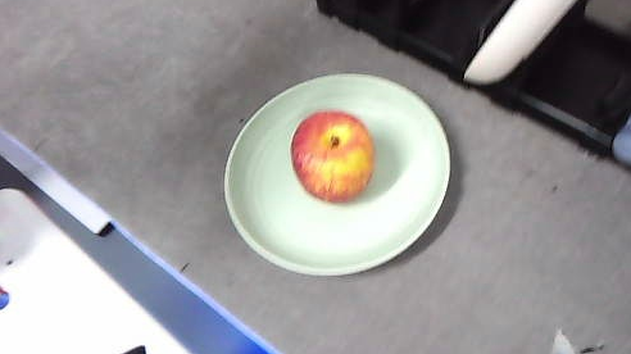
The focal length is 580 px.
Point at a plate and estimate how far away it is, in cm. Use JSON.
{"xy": [386, 189], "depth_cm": 51.2}
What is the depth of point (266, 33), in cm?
60.5
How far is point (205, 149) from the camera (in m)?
0.560
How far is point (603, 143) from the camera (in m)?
0.480
